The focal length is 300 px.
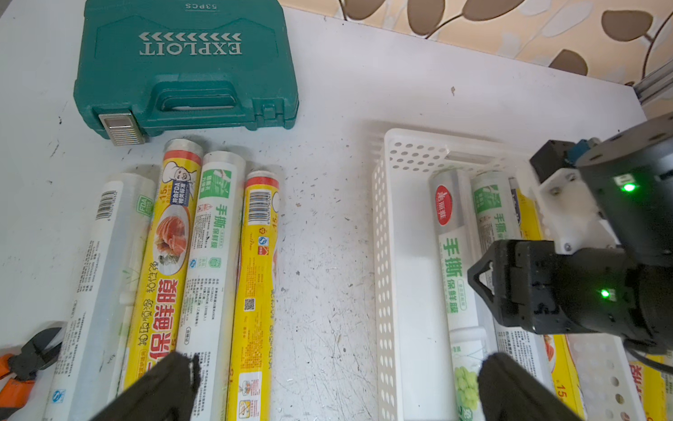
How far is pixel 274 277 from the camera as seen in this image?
0.322m

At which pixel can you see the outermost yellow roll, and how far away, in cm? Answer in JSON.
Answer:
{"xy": [253, 277], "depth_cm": 30.8}

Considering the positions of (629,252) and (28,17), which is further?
(28,17)

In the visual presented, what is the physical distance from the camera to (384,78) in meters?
0.495

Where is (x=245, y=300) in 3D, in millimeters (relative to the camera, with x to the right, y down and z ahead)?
(-89, 82, 301)

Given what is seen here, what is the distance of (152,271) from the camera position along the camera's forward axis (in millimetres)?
292

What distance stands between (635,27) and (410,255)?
23.79 inches

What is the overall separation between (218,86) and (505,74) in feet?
1.694

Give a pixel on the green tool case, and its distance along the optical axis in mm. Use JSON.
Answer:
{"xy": [187, 53], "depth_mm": 364}

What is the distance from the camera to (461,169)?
408 millimetres

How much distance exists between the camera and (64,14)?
411 millimetres

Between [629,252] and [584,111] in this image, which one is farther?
[584,111]

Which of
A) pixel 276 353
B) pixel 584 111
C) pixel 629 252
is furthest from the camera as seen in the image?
pixel 584 111

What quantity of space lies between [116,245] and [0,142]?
20.8 centimetres

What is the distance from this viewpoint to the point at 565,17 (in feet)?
1.734

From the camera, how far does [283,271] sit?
35.6 cm

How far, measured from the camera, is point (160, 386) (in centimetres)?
8.2

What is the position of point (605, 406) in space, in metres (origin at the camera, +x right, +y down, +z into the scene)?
(0.271, 0.184, 0.310)

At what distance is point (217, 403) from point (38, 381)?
0.165 metres
